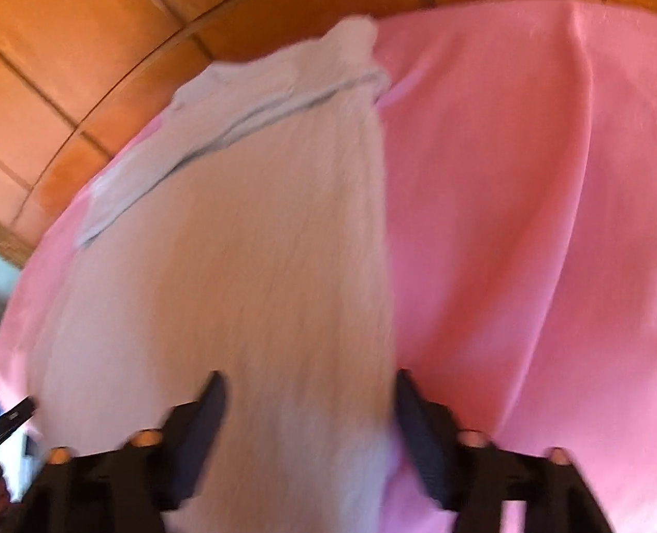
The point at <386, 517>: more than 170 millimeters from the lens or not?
no

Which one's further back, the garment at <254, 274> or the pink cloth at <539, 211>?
the garment

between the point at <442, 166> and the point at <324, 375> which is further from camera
the point at <442, 166>

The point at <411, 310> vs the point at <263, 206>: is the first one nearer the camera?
yes

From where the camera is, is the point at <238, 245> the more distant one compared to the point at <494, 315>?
yes

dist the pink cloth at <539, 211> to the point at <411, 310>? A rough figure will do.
79 millimeters

